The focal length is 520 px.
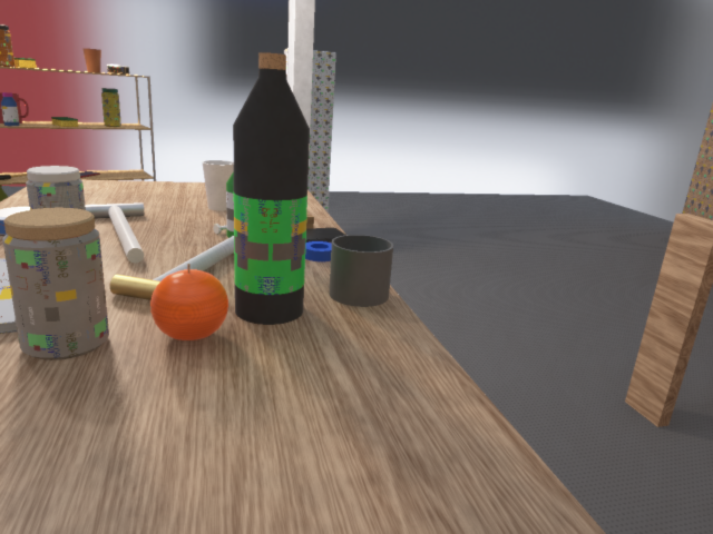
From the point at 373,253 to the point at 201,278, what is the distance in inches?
9.01

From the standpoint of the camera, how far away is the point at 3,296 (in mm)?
637

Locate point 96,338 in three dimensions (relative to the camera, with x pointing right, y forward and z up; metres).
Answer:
(-0.272, 0.545, -0.075)

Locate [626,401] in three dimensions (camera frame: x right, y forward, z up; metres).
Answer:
(1.018, 1.962, -0.506)

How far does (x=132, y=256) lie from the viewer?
806 mm

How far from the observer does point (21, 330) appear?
1.701 ft

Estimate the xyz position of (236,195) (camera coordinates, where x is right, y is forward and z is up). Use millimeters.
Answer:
(-139, 605, 83)

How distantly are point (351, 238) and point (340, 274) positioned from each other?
7.7 centimetres

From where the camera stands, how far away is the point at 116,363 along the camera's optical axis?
1.744ft

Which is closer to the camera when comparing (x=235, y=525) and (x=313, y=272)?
(x=235, y=525)

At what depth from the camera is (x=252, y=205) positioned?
23.32 inches

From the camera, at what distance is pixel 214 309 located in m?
0.563

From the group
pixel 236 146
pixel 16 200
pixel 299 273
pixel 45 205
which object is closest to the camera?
pixel 236 146

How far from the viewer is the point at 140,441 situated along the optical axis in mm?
422

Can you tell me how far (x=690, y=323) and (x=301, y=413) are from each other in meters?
1.674

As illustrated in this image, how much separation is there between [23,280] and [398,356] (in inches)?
15.11

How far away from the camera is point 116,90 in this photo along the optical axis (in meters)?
2.126

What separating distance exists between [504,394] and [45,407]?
176.4cm

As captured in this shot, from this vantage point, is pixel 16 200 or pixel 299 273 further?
pixel 16 200

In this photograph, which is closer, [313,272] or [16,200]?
[313,272]

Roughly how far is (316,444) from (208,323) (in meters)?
0.201

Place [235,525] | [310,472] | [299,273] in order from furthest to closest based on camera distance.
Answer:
1. [299,273]
2. [310,472]
3. [235,525]

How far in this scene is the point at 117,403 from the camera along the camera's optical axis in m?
0.468
